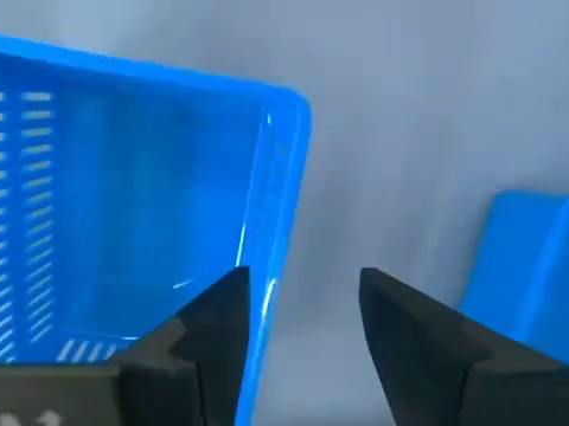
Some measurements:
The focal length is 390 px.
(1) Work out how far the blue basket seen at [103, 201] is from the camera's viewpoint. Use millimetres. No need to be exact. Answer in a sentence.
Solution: The depth of the blue basket seen at [103, 201] is 174 mm.
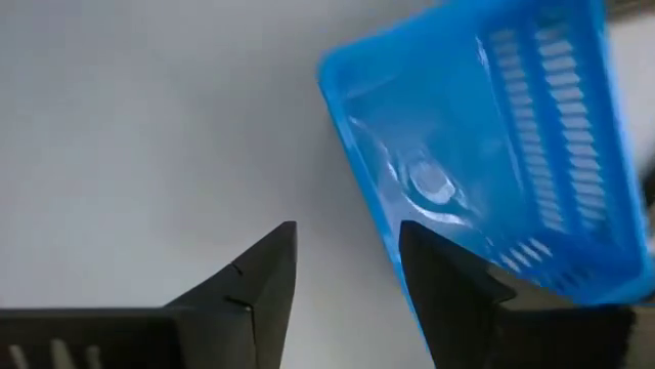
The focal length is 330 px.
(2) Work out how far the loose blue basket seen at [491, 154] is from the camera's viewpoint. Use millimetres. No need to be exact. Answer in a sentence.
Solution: The depth of the loose blue basket seen at [491, 154] is 191 mm.
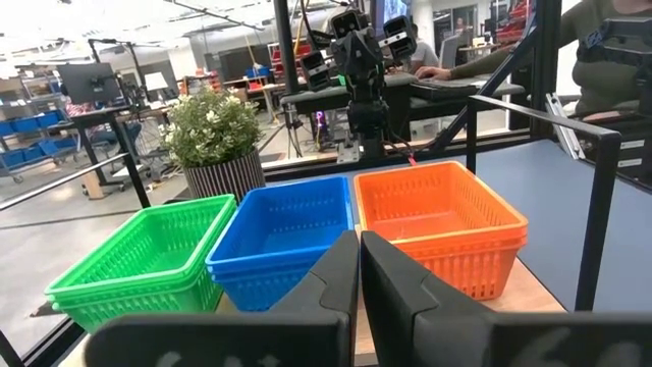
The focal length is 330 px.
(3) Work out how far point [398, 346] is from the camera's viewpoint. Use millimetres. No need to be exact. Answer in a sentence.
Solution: The depth of point [398, 346] is 66 mm.
